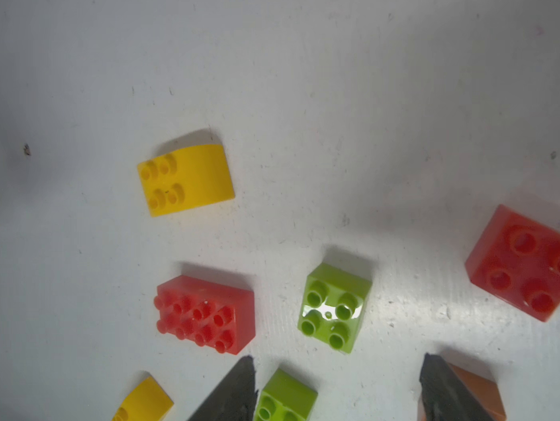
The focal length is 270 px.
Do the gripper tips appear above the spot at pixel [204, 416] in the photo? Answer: Yes
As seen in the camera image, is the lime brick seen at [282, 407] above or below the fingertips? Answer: Below
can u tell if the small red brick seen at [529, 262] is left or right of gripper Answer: Right
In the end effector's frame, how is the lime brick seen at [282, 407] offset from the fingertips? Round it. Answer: Left 3 cm, down 8 cm and forward 3 cm
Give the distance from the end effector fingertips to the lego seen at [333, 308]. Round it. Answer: 4 cm
